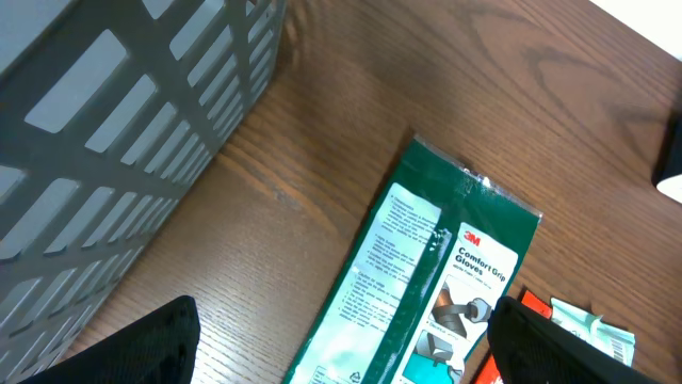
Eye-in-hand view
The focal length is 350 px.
Q1. If I'm looking through this camera, how far away is the packet near <429, 270> (inches)? A rough figure will do. Digits only.
A1. 11

Q2. Do you need to move left to be aligned with the packet near <429, 270>? Reply YES or NO.
A2. NO

